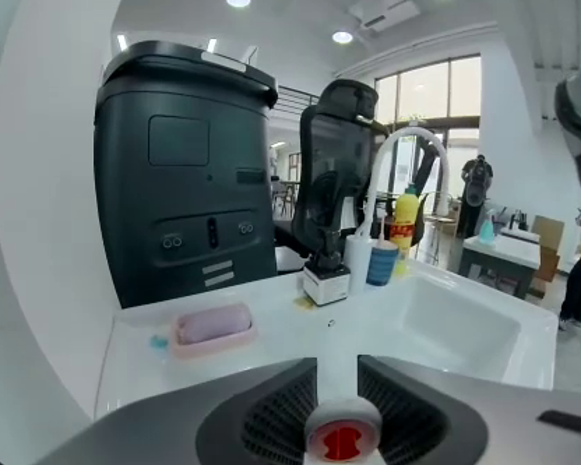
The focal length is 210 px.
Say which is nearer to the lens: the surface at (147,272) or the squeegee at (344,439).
The squeegee at (344,439).

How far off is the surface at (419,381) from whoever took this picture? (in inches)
About 2.4 in.

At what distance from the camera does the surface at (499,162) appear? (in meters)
About 2.954 m.

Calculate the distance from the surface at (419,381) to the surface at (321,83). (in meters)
About 7.233 m.

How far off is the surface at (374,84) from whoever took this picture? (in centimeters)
About 545.2 cm.

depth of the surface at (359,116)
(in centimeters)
About 81.6 cm.

